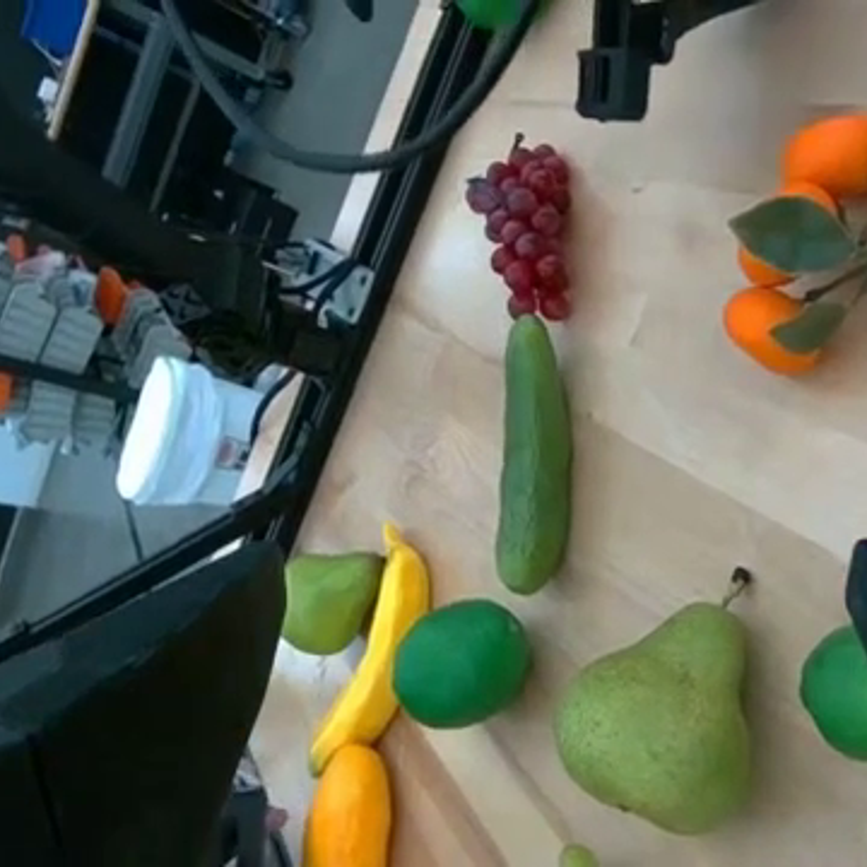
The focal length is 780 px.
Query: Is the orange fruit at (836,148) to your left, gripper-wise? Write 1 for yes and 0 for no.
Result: 0
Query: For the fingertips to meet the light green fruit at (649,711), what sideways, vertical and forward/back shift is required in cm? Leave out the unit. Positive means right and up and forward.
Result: [5.0, -14.5, 14.4]
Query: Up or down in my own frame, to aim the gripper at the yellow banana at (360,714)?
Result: down
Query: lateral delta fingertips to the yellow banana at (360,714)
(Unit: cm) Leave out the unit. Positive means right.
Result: -9.7
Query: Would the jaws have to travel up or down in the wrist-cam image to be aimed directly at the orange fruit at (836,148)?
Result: up
